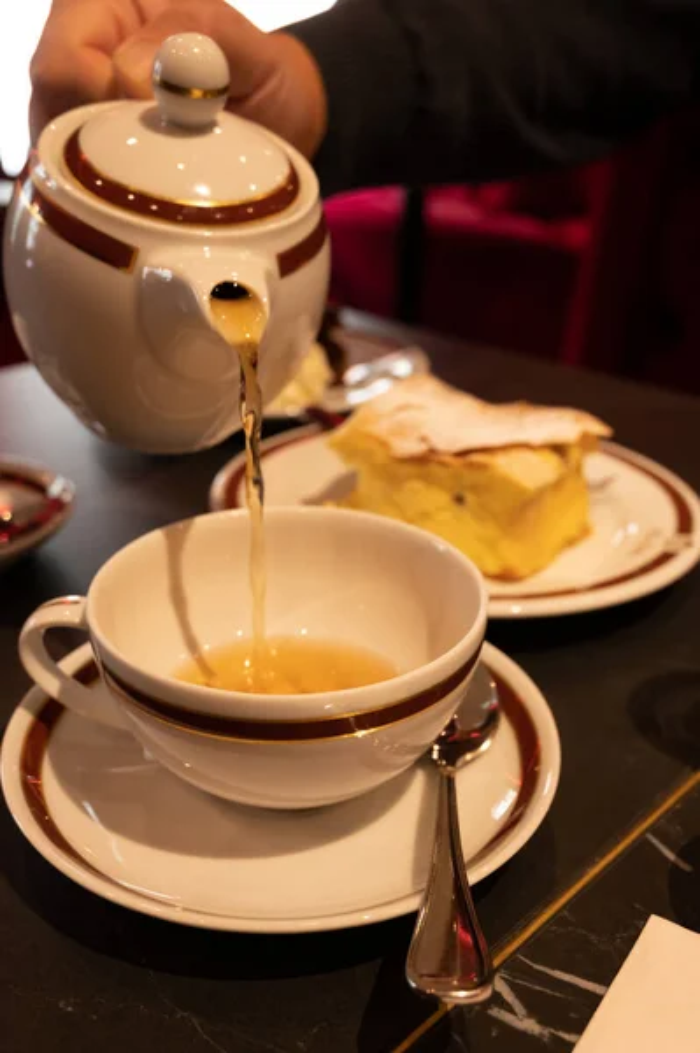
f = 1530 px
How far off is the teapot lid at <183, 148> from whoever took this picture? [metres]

The z-distance from the camera to the teapot lid at <183, 148> is 0.42 metres.

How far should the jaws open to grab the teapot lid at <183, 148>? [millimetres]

The teapot lid at <183, 148> is roughly 60 millimetres across.

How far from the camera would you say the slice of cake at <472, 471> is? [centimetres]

The slice of cake at <472, 471> has a depth from the camera of 55 centimetres.

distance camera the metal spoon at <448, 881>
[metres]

The metal spoon at <448, 881> lies at roughly 0.36 metres from the camera.

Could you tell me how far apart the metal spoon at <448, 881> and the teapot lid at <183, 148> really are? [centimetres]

Going straight from the metal spoon at <448, 881> to the teapot lid at <183, 148> covers 21 centimetres.

